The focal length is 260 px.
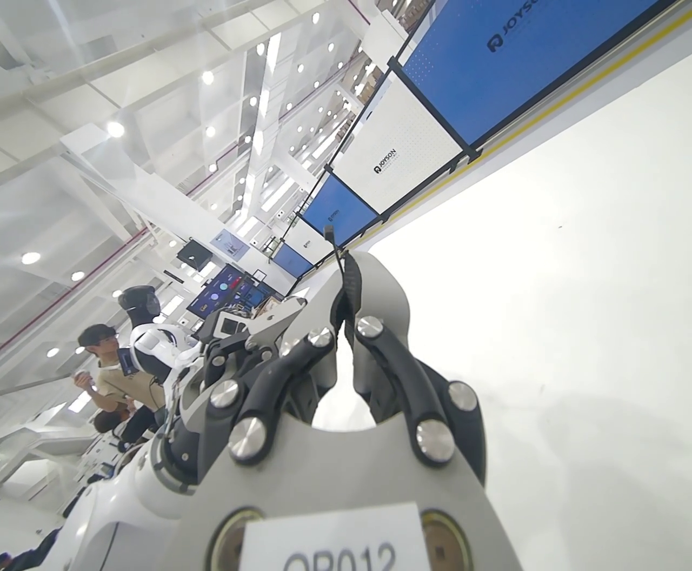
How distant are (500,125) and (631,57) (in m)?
0.746

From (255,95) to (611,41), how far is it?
282.49 inches

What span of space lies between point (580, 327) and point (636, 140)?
0.230 meters

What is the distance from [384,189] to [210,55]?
496.8 cm

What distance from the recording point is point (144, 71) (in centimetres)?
439.8

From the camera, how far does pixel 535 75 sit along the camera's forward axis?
5.496ft

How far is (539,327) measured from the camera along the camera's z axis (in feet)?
0.701

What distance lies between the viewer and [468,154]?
2.247m

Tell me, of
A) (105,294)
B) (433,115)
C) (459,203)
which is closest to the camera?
(459,203)

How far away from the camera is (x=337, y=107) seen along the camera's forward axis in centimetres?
700.2

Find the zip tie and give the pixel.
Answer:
(330,232)

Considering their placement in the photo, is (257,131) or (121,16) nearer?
(121,16)

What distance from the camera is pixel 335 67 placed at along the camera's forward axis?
7.121m

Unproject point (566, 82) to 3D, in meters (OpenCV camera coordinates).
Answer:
(1.464, -1.276, 1.648)

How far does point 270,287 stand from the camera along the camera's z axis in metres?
5.013

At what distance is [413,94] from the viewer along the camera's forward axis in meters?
2.089

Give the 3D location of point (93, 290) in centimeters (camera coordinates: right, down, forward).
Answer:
(-594.9, 45.7, 552.0)

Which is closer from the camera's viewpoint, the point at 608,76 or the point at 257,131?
the point at 608,76
